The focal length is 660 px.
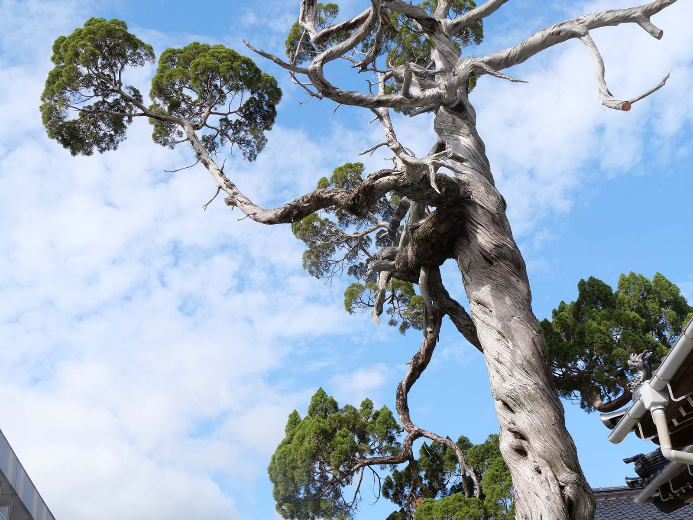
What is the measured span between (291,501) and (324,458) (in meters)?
0.97

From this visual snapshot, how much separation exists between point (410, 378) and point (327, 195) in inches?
95.2

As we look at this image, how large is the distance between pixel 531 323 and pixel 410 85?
9.48ft

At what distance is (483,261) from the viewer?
638 centimetres

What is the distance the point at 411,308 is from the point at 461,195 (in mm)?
4763

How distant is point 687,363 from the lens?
165 inches

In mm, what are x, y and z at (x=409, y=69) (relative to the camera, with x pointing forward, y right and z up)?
(6621, 628, 1901)

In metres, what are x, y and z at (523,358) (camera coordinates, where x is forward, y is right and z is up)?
(5.72, 1.53, -0.84)

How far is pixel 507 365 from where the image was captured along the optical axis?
572 centimetres

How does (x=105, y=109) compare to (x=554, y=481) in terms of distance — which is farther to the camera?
(x=105, y=109)

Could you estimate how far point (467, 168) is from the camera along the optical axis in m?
7.14

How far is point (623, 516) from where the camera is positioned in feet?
25.6

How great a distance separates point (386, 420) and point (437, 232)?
154 inches

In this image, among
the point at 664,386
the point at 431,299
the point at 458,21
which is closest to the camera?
the point at 664,386

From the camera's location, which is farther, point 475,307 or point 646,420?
point 475,307

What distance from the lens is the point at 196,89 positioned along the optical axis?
10609 mm

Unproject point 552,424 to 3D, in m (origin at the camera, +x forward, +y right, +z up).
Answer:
(5.39, 1.67, -1.33)

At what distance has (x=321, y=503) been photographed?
9336 millimetres

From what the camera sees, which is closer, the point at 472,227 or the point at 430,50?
the point at 472,227

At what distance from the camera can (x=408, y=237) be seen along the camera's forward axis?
8562mm

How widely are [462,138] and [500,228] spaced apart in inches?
64.8

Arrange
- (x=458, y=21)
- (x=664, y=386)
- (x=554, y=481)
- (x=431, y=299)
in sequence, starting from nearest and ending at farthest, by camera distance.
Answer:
(x=664, y=386)
(x=554, y=481)
(x=431, y=299)
(x=458, y=21)

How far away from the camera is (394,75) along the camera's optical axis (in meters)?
9.16
